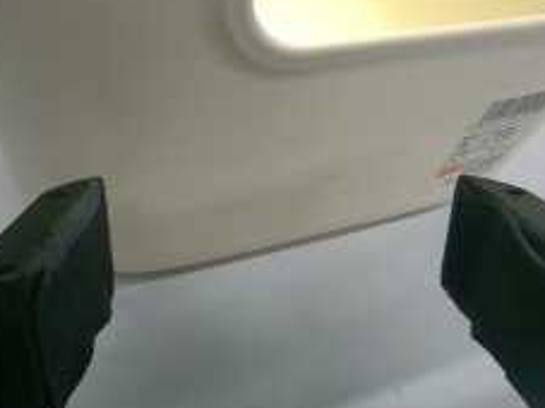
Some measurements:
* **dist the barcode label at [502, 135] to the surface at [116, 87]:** 4 inches.
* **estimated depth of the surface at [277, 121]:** 4 inches.
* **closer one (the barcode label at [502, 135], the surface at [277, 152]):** The surface at [277, 152].
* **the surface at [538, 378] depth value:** 3 inches.
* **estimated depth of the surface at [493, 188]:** 4 inches.
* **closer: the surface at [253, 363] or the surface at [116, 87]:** The surface at [116, 87].
